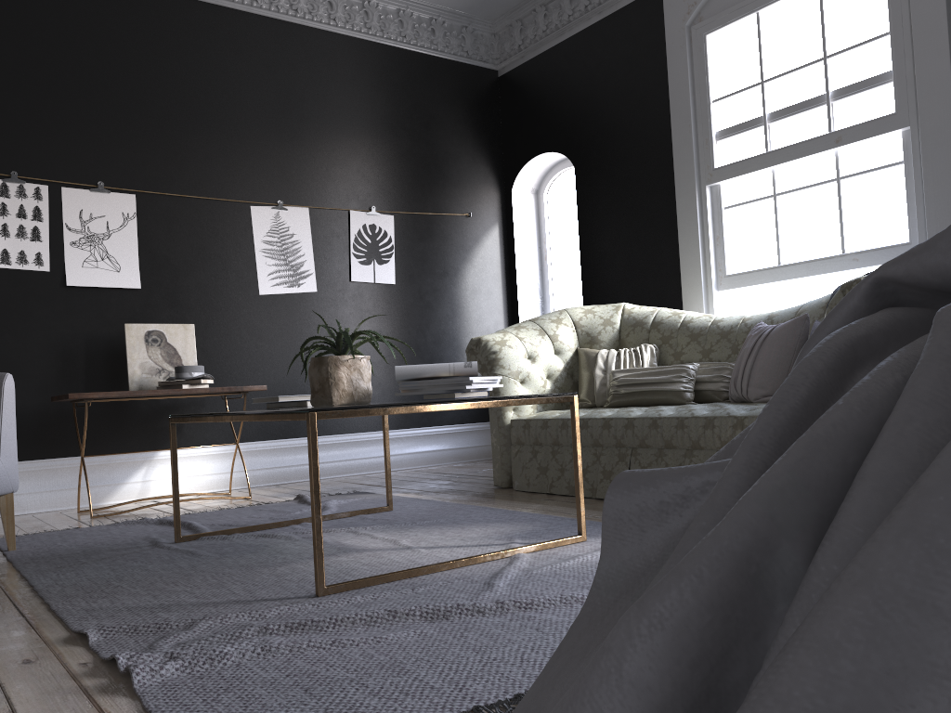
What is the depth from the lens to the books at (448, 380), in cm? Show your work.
Edge pixels: (405, 380), (501, 379)
Actual size across the view ~ 37.9 cm
Apparent size = sqrt((501 - 405)**2 + (380 - 379)**2) = 96 px
Focal length ~ 820 px
Depth = focal length * actual size / apparent size = 820 * 37.9 / 96 = 323.7 cm
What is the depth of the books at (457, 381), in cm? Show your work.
Edge pixels: (400, 383), (501, 381)
Actual size across the view ~ 39.8 cm
Apparent size = sqrt((501 - 400)**2 + (383 - 381)**2) = 101 px
Depth = focal length * actual size / apparent size = 820 * 39.8 / 101 = 323.1 cm
